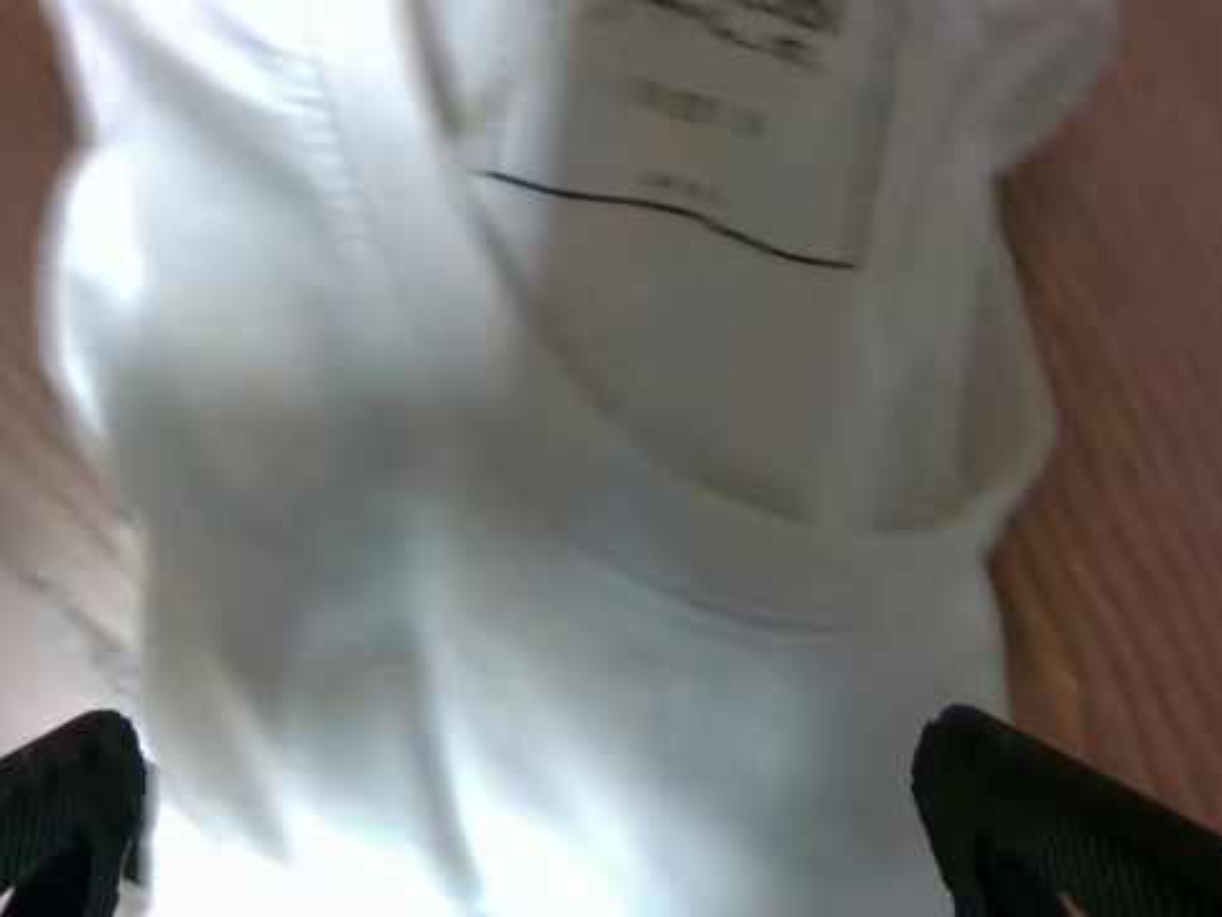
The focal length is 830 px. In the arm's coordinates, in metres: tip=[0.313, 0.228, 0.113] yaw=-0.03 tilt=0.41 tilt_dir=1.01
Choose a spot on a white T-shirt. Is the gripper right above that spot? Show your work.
White T-shirt: at (540, 355)
Where the gripper would land: (428, 542)
Error right in the image ≈ 0.029 m
Error up in the image ≈ 0.048 m
Image right, in the arm's axes = (cos(yaw), sin(yaw)) = (cos(-0.03), sin(-0.03)) = (1.000, -0.030)
Image up, in the arm's axes = (-sin(yaw), cos(yaw)) = (0.030, 1.000)
Move = error right · image right + error up · image up = 0.029 · (1.000, -0.030) + 0.048 · (0.030, 1.000) = (0.030, 0.047) m
New position = tip + move = (0.313, 0.228) + (0.030, 0.047) = (0.343, 0.275) m
Distance to move = √(0.030² + 0.047²) = 0.056 m
Lined up (within 0.02 m)? 0.056 ≥ 0.02, so no
